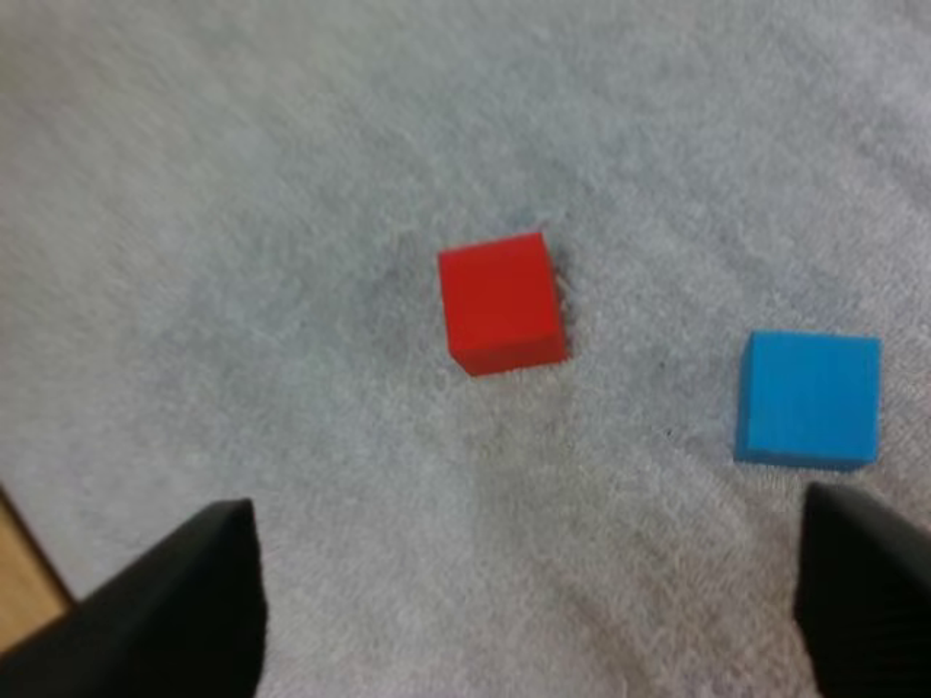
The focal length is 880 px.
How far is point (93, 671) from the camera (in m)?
0.071
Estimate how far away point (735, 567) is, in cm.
29.5
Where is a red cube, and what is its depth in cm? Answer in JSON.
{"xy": [502, 304], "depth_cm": 29.5}
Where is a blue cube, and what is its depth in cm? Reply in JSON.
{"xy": [810, 397], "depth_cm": 26.9}
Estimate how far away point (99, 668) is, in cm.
7.1
